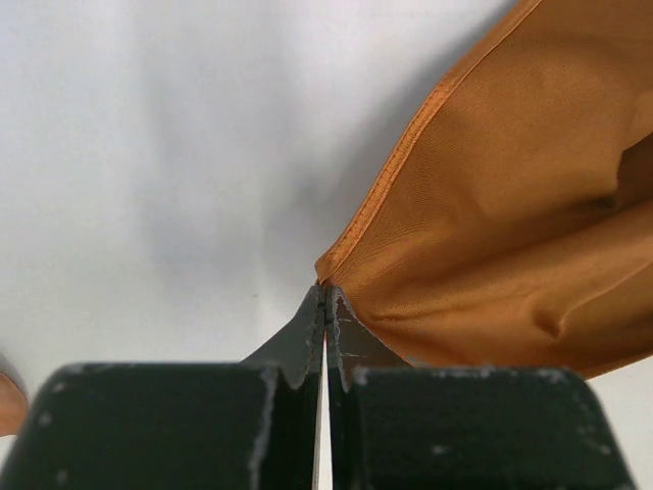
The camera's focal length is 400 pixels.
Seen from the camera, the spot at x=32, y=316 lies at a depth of 6.8 inches.
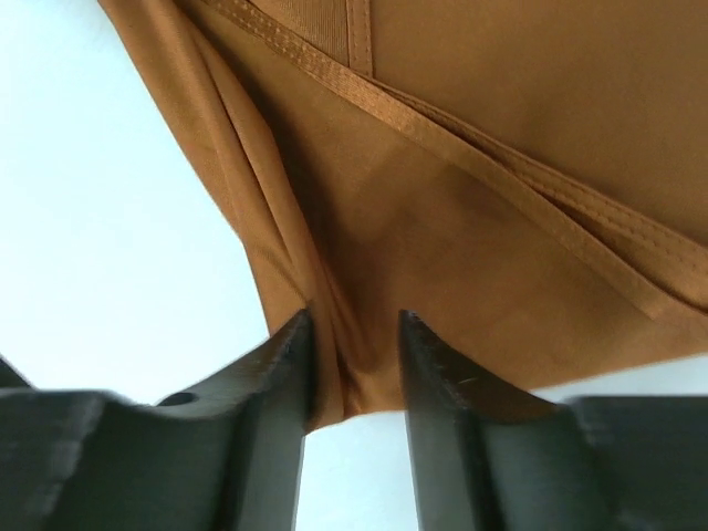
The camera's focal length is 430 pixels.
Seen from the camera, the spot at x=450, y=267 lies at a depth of 6.3 inches.
